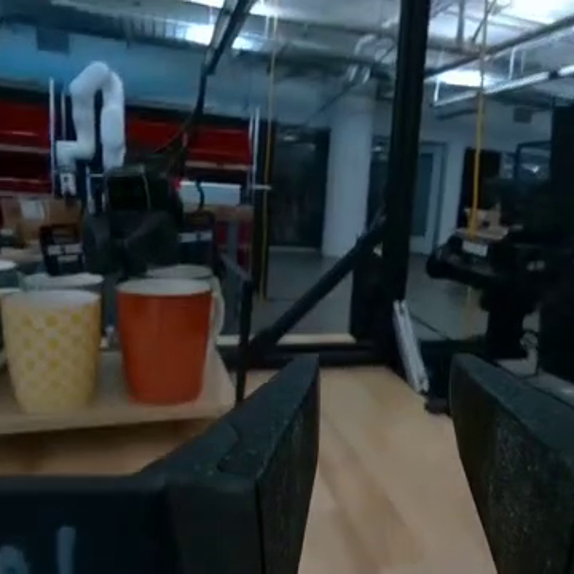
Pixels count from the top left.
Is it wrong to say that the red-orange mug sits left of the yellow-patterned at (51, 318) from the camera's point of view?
yes
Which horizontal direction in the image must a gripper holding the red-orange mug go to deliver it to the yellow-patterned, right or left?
left
